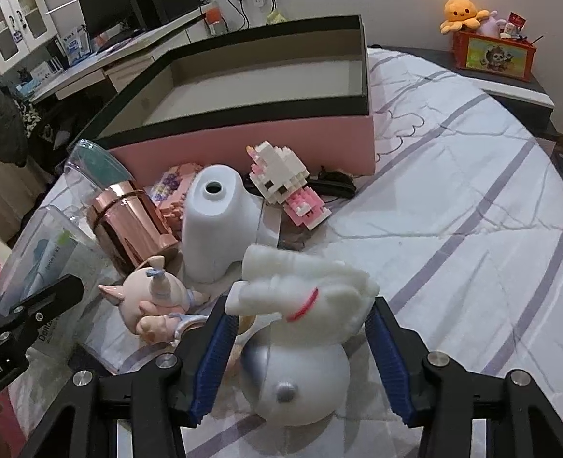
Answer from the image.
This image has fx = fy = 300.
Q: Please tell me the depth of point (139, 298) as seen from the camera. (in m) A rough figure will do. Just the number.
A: 0.13
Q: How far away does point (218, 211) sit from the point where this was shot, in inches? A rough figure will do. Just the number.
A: 6
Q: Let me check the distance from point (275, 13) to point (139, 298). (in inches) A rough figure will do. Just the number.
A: 53
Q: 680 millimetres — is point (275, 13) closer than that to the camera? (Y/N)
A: N
